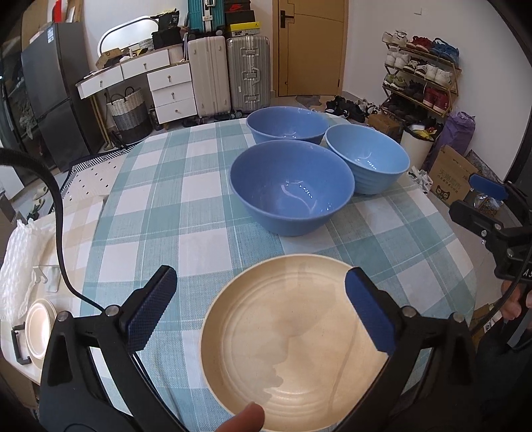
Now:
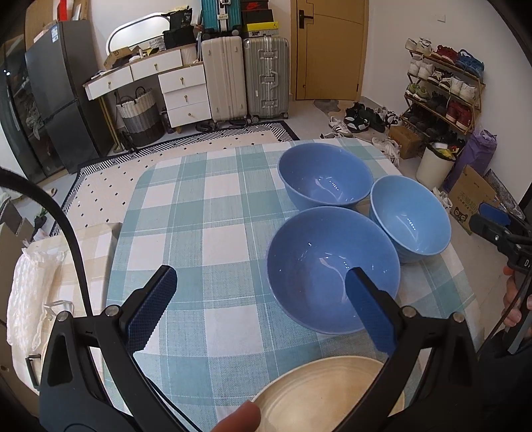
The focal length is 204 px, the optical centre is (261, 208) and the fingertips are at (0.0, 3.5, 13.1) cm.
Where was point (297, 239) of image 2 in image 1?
[262, 169]
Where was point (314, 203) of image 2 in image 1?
[276, 140]
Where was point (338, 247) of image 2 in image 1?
[300, 176]
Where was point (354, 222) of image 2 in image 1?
[312, 151]
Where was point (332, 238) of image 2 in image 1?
[294, 168]
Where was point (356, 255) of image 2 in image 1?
[316, 181]
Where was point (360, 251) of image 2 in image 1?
[320, 176]
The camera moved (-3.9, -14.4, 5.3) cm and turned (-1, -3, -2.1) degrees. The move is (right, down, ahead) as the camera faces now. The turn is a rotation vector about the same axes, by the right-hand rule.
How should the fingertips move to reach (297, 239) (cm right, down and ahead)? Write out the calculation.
Match in image 1: (262, 169)
Lens distortion: small
With the camera's turn undone = (262, 169) rotated by (1, 3, 2.1) degrees = (274, 165)
Shift in y = 165 - 239 = -74 px
Pixels from centre = 165 - 208 = -43 px
Depth = (focal length * move down - pixels from centre * move ahead) / shift = (204 * (-14.4) - (-43) * 5.3) / (-74) = (-2937.6 - (-227.9)) / (-74) = -2709.7 / (-74) = 36.6 cm
Right of the camera: about 6.7 cm
Down from the camera: about 5.7 cm
Offset = (right, down, depth) - fingertips = (6.7, 5.7, 36.6) - (0.0, 3.5, 13.1) = (6.7, 2.2, 23.5) cm
Between the fingers? no
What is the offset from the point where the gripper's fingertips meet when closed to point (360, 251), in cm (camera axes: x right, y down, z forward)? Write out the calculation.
Match in image 1: (320, 176)
Lens distortion: too large to triangulate
Depth by eye: about 32.6 cm
Right of the camera: about 17.7 cm
Down from the camera: about 7.7 cm
Offset = (right, down, depth) - fingertips = (17.7, 7.7, 32.6) - (0.0, 3.5, 13.1) = (17.7, 4.2, 19.5) cm
Between the fingers? no
